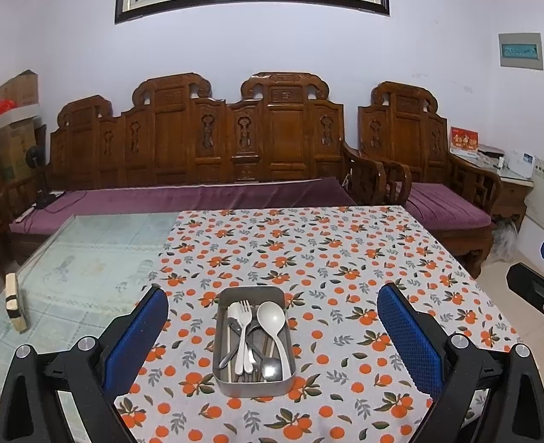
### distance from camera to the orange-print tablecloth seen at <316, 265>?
0.64 meters.

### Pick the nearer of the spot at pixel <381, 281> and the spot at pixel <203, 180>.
The spot at pixel <381, 281>.

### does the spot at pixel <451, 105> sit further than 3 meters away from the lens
No.

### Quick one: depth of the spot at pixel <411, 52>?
1.30 meters.

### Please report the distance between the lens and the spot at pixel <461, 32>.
1.18 meters.

